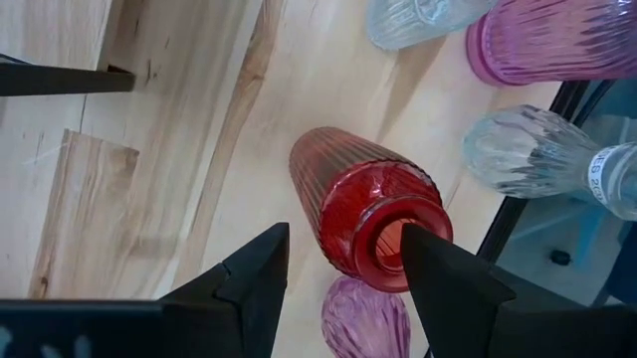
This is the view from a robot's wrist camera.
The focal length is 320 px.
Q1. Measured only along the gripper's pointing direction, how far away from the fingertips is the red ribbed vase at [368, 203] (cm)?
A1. 0.7

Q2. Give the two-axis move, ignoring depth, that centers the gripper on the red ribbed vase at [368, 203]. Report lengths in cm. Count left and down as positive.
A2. [-0.7, -1.0]

